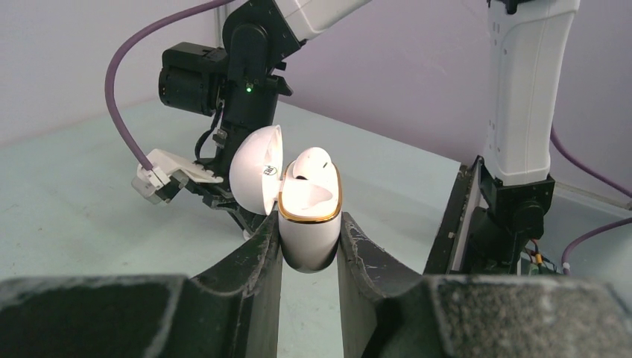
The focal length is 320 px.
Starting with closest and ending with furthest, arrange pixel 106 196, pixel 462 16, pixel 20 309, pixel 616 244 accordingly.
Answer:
pixel 20 309
pixel 106 196
pixel 616 244
pixel 462 16

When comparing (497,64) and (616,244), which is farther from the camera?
(616,244)

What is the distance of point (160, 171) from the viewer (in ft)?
1.011

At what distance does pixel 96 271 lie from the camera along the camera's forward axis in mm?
375

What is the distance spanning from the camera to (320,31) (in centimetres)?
29.2

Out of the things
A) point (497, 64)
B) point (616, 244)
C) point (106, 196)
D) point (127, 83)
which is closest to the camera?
point (497, 64)

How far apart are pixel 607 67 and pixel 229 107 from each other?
2.055 feet

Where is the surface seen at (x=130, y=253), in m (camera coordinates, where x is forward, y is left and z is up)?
(0.399, 0.235, -0.093)

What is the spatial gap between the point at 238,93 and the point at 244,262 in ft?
0.887

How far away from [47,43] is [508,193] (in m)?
0.762

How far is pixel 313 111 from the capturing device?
34.12 inches

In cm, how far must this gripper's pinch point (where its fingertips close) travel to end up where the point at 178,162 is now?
22.6

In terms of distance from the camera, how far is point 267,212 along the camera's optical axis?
0.351ft

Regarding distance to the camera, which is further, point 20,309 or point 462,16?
point 462,16

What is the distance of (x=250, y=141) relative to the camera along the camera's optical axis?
0.119 meters

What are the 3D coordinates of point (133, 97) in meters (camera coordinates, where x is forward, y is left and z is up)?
(0.728, 0.422, 0.189)

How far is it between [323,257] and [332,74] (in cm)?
73.9

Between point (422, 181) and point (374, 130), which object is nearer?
point (422, 181)

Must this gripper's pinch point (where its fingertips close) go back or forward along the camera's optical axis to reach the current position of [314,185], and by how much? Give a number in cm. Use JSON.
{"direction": "back", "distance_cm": 2.9}

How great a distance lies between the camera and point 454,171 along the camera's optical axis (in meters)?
0.660

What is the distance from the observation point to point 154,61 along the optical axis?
74.0 centimetres

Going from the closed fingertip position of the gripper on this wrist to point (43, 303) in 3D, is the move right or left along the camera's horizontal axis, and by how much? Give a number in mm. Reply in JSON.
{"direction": "left", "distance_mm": 25}

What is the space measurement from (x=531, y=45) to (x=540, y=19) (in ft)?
0.071

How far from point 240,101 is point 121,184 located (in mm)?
302

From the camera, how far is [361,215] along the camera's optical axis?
20.19 inches

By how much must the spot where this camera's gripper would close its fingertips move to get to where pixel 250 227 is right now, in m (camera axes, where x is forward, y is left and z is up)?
(0.267, 0.085, -0.044)

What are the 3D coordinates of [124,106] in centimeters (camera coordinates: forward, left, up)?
(71.6, 43.7, 16.5)
